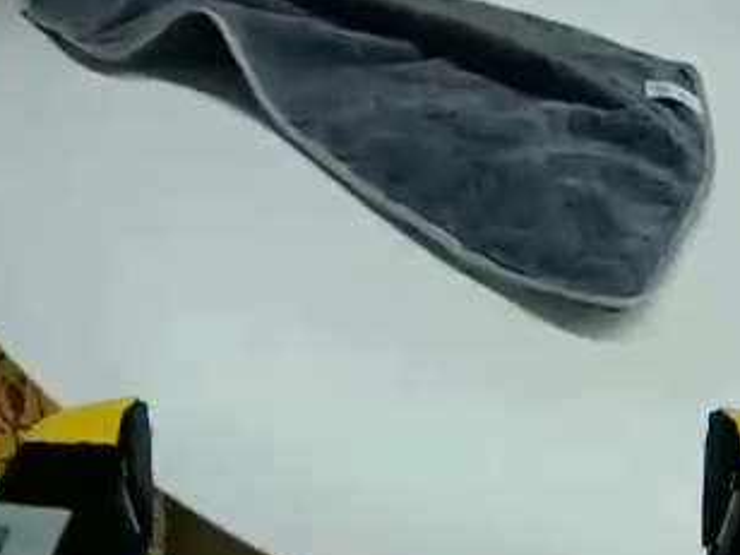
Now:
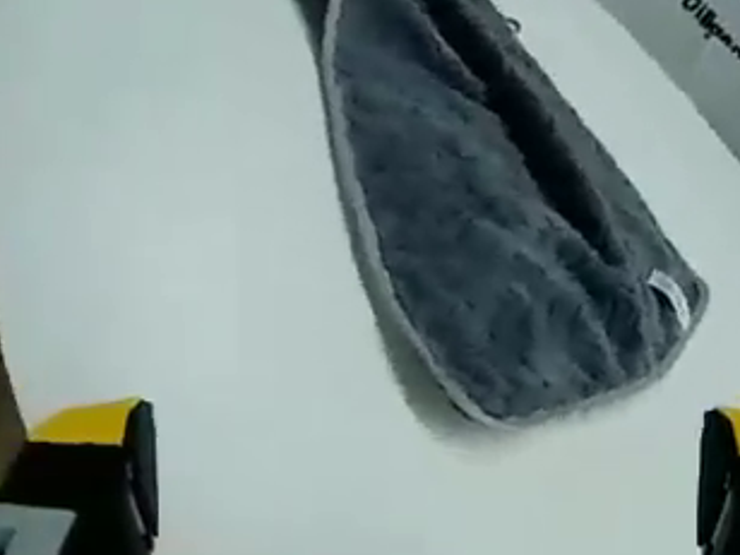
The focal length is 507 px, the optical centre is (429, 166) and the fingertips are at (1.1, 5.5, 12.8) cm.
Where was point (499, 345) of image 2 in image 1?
[593, 237]
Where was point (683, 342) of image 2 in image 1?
[707, 122]
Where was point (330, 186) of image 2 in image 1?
[375, 220]
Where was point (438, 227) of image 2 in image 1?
[480, 188]
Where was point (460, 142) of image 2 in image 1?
[436, 105]
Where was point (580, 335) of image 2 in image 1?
[638, 180]
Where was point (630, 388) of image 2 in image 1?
[701, 190]
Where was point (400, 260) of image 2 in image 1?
[481, 237]
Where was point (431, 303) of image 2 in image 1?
[528, 249]
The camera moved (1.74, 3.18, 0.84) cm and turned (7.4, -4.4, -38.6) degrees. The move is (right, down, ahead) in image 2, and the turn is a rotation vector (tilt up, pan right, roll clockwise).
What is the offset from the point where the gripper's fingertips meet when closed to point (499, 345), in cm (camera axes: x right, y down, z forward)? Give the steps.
In image 1: (593, 237)
Lens distortion: small
Without the rotation = (593, 237) rotated by (-7.4, 4.4, 38.6) degrees = (533, 410)
Disparity in y = 410 - 345 = 65 px
Pixels from centre = 410 - 166 = 244 px
Depth = (focal length * move down - pixels from centre * move ahead) / disparity = (507 * 3.18 - 244 * 0.84) / 65 = (1612.26 - 204.96) / 65 = 1407.3 / 65 = 21.7 cm
Right of the camera ~ 3.1 cm
Down from the camera ~ 8.1 cm
Offset = (right, down, depth) - fingertips = (3.1, 8.1, 21.7) - (1.1, 5.5, 12.8) = (2.0, 2.6, 8.9) cm
Would the fingertips close on that exact spot? no
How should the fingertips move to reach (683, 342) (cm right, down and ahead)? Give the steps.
In image 1: (707, 122)
Lens distortion: too large to triangulate
Estimated depth ~ 31.1 cm
Right of the camera ~ 17.9 cm
Down from the camera ~ 12.4 cm
Offset = (right, down, depth) - fingertips = (17.9, 12.4, 31.1) - (1.1, 5.5, 12.8) = (16.8, 6.9, 18.3) cm
Would the fingertips close on that exact spot? no
